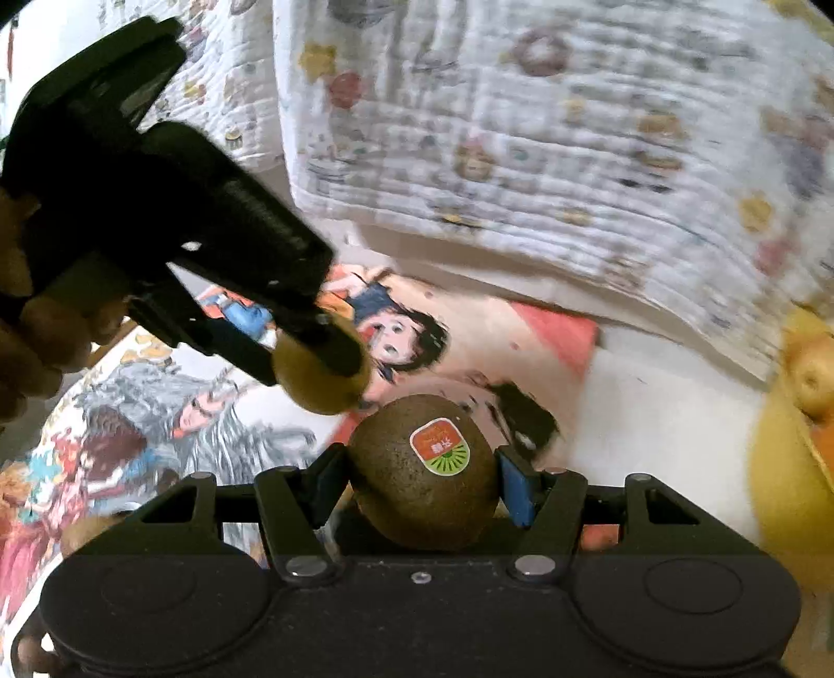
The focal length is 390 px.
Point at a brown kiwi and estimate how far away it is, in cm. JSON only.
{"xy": [424, 472], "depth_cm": 11.8}
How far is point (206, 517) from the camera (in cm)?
6.6
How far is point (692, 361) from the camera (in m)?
0.268
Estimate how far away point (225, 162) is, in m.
0.099
